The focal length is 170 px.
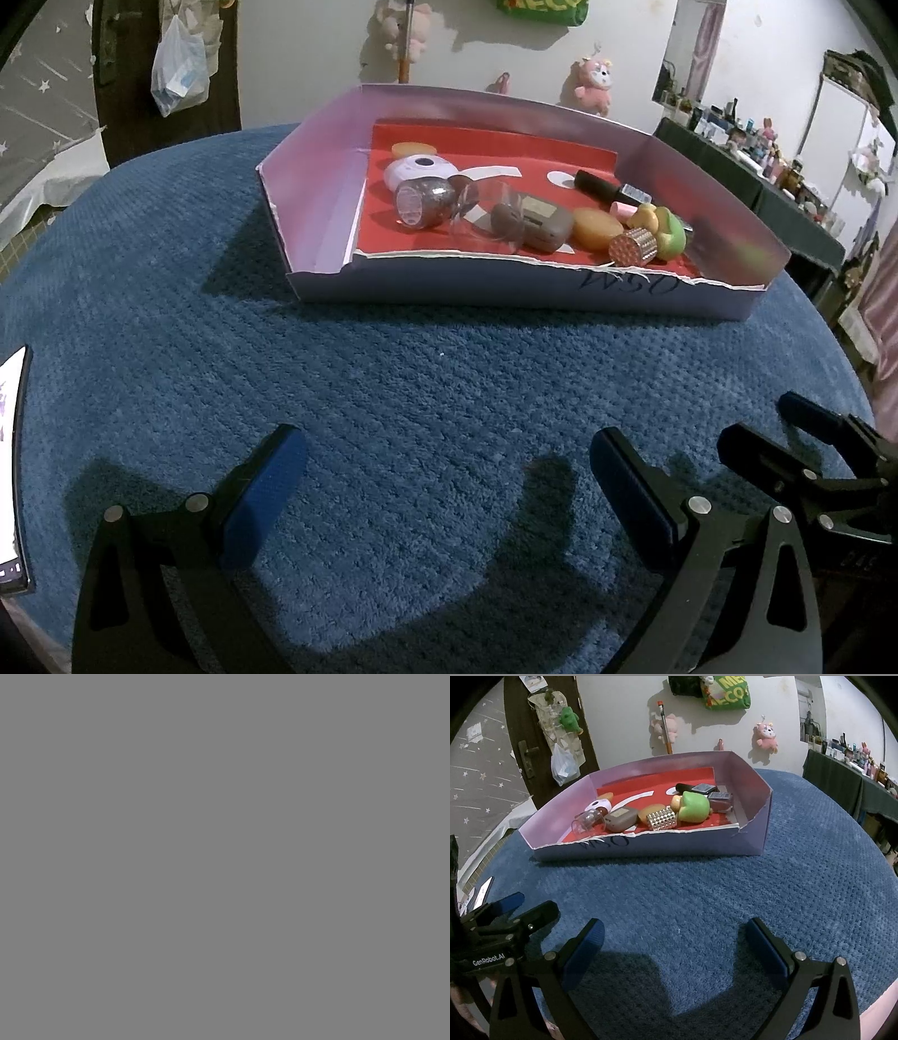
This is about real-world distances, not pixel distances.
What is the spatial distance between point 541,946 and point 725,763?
1.270 ft

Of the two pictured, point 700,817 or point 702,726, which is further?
point 702,726

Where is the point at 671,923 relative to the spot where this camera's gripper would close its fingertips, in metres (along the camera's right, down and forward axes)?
(-0.003, 0.003, -0.006)

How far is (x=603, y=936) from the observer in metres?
0.11

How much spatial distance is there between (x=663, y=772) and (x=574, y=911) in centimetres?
29.1

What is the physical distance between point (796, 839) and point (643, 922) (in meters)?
0.19

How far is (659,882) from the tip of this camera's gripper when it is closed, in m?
0.04

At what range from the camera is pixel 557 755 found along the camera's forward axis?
2.315ft

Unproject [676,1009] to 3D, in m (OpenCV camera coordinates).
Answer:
(0.001, 0.085, 0.080)

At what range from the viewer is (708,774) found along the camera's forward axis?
11.37 inches

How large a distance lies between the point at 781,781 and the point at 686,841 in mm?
329

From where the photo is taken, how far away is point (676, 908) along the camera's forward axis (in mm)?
132

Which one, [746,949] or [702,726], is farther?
[702,726]

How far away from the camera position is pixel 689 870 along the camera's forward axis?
0.516ft

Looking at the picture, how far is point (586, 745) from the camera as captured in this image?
3.316ft

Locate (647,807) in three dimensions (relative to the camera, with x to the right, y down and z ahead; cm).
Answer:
(-3.7, -8.8, 22.6)

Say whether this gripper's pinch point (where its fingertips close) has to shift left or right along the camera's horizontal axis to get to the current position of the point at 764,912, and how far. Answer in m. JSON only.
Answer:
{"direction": "right", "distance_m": 0.067}

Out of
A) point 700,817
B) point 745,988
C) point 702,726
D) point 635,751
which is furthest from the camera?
point 635,751

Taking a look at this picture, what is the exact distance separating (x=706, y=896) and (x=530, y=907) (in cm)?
20.7

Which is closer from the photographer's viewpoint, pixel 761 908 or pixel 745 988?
pixel 745 988

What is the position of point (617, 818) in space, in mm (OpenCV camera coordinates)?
(-75, -68, 210)

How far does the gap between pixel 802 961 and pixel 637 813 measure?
23.4 centimetres

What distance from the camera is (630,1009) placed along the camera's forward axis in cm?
8.2

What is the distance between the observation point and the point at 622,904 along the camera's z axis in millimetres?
142

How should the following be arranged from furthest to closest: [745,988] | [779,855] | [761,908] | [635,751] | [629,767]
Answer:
[635,751], [629,767], [779,855], [761,908], [745,988]

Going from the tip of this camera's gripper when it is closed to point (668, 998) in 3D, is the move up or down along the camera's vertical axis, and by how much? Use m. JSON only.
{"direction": "down", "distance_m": 0.044}

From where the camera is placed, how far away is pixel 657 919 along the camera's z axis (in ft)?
0.42
